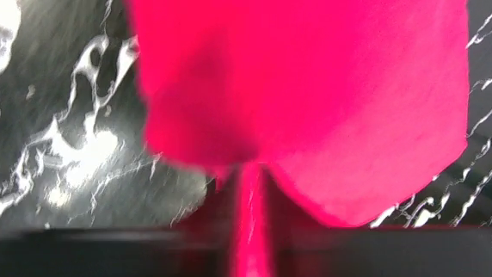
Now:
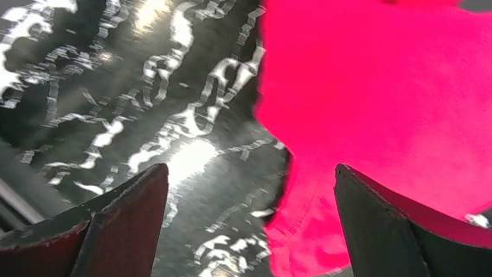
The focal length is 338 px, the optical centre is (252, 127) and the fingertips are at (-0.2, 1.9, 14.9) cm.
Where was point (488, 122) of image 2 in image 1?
[447, 76]
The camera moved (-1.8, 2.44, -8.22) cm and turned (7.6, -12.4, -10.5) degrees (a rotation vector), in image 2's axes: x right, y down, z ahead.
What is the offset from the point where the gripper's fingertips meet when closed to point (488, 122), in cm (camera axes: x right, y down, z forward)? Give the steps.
Match in image 1: (447, 76)
Lens distortion: small
Without the rotation = (447, 76) rotated by (-7.6, 12.4, 10.5) degrees = (562, 166)
Parallax in x = 562 − 488 = 74 px
Pixels from centre = 562 − 252 = 310 px
Depth = (focal length × move right − pixels from centre × move ahead) ÷ parallax = (338 × (-1.8) − 310 × (-8.22)) ÷ 74 = (-608.4 − (-2548.2)) ÷ 74 = 1939.8 ÷ 74 = 26.2 cm
Right of the camera ≈ 18.5 cm
Down from the camera ≈ -0.4 cm
From the fingertips = (right, down, depth) − fingertips = (18.5, -0.4, 26.2) − (-0.2, 1.9, 14.9) = (18.7, -2.3, 11.3) cm
Is that point where the fingertips would close? no
